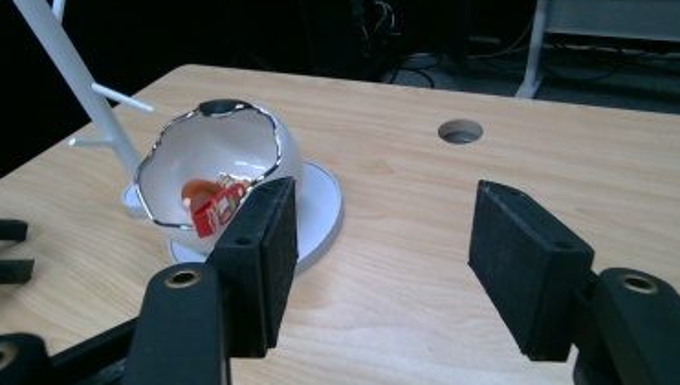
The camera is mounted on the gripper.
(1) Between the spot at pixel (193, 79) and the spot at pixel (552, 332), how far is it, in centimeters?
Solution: 70.9 centimeters or so.
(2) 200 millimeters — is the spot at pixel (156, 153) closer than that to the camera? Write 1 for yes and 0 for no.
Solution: 0
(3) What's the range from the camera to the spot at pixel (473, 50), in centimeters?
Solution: Around 197.2 centimeters.
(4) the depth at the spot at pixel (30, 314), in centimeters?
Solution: About 36.0 centimeters.
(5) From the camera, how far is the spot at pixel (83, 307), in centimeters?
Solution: The camera is 35.4 centimeters from the spot at pixel (83, 307).
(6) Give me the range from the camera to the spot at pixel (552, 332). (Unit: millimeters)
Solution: Somewhere near 75 millimeters.
